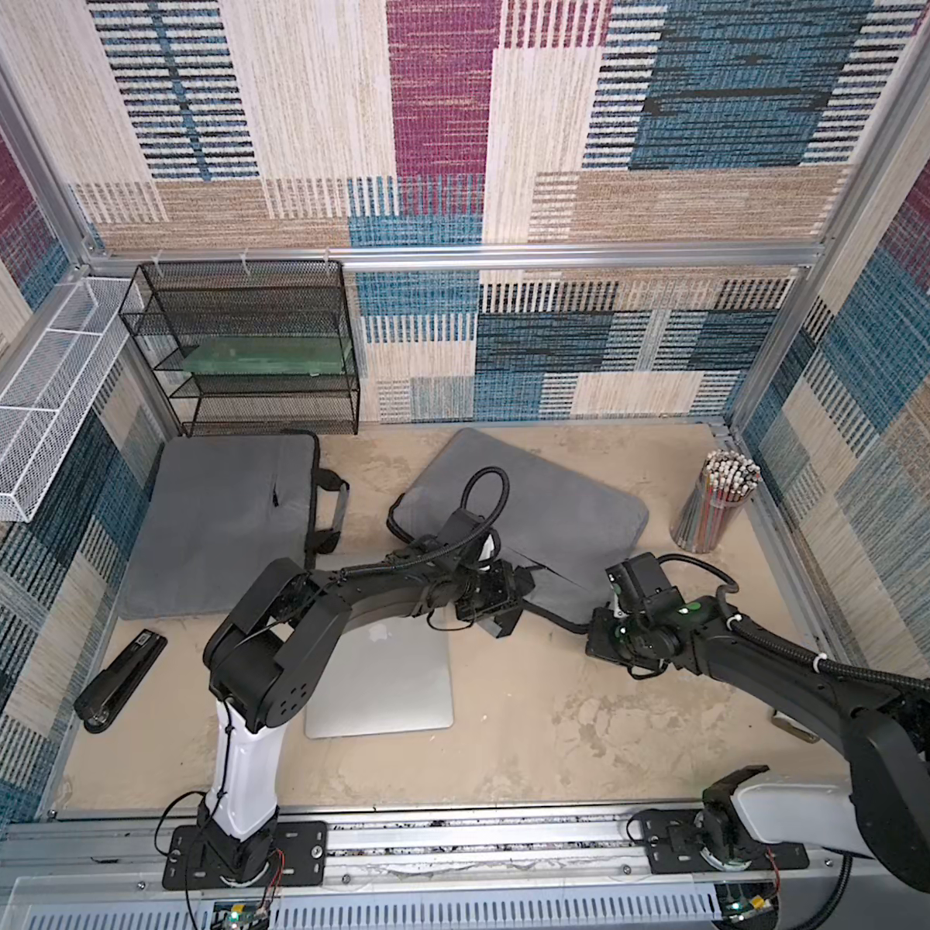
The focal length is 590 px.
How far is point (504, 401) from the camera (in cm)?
123.3
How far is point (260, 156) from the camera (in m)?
0.841
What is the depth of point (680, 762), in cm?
81.9
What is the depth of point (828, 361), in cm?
98.4
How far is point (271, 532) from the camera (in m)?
1.069
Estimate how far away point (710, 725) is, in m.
0.852
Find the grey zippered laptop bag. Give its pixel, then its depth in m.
(219, 512), 1.074 m
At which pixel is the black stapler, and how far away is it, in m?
(101, 701), 0.846 m
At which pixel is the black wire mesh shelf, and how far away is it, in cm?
(237, 349), 99.7 cm
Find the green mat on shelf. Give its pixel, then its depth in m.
(328, 356), 0.946 m
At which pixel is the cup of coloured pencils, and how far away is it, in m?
(727, 480), 0.902 m
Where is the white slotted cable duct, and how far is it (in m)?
(627, 907), 0.719 m
